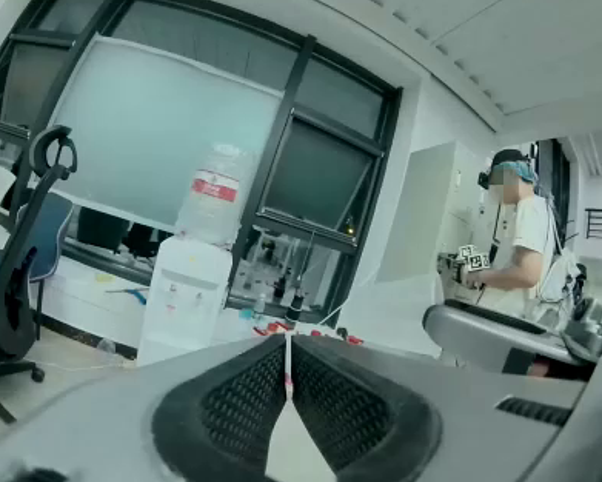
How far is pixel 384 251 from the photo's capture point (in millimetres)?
1595

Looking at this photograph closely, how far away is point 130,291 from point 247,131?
1.319m

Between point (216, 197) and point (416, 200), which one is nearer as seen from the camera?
point (216, 197)

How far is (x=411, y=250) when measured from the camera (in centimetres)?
136.5

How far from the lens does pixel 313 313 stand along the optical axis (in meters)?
1.919

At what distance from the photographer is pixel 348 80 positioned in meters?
1.785

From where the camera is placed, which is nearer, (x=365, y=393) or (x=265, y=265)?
(x=365, y=393)

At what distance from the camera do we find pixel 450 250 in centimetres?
124.3

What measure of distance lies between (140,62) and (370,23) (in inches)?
69.53

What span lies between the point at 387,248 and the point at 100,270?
199.0 cm

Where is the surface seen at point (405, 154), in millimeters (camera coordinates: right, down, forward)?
(805, -646, 1622)

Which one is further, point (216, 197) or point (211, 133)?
point (211, 133)

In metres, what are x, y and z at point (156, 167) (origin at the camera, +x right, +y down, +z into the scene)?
(-0.990, -0.496, 1.371)

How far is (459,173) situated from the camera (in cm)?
121.3

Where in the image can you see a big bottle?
(213, 196)

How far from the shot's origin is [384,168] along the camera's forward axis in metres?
1.815

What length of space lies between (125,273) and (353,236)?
1716mm

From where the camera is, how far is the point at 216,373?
2.90 inches
